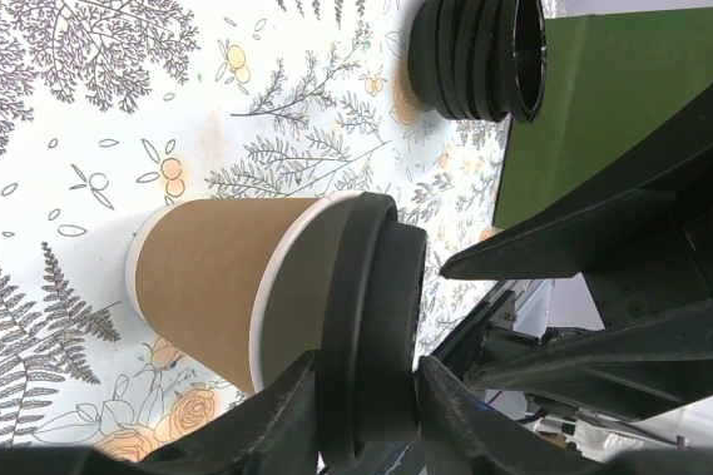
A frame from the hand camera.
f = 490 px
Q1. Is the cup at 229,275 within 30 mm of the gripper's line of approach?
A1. No

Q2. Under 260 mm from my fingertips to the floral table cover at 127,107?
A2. Yes

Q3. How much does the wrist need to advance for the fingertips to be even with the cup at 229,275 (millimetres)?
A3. Approx. 23 mm

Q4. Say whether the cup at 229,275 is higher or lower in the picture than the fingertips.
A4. Higher

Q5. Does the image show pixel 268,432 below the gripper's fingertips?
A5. Yes

